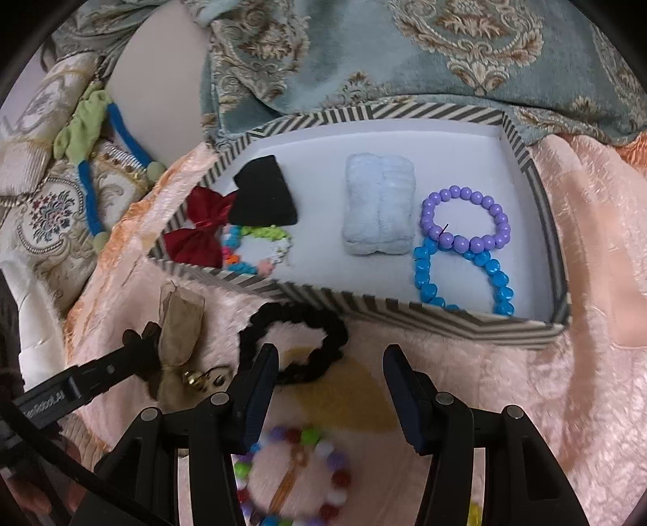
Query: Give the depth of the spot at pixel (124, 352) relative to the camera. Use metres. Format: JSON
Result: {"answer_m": 0.115}
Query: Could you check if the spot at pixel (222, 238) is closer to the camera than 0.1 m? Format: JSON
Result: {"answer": false}
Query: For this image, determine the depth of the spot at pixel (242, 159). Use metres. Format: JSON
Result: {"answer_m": 0.296}
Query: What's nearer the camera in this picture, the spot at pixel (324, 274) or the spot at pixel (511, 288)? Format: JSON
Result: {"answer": "spot at pixel (511, 288)"}
